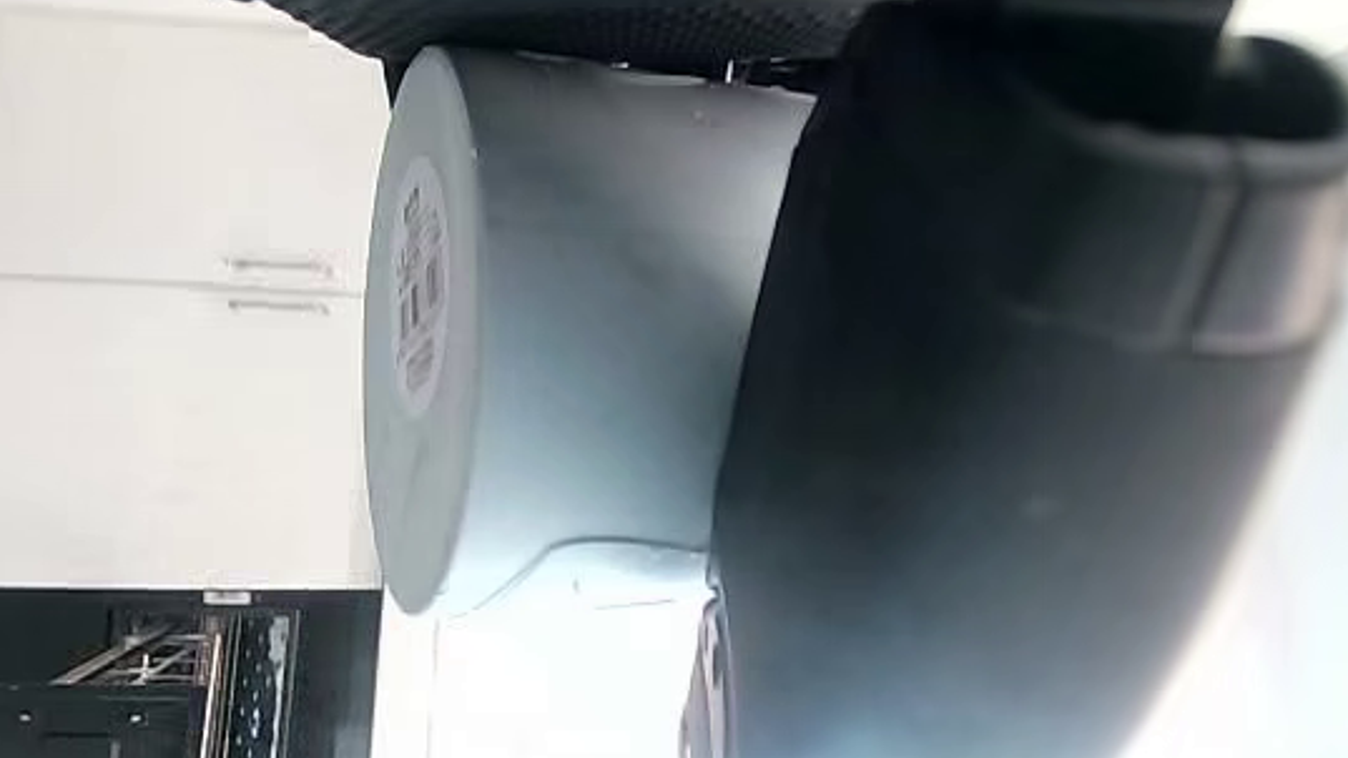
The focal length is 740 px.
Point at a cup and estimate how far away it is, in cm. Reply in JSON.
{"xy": [550, 402], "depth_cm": 6.9}
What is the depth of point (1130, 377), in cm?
4.5
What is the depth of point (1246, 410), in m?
0.04
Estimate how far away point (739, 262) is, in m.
0.07
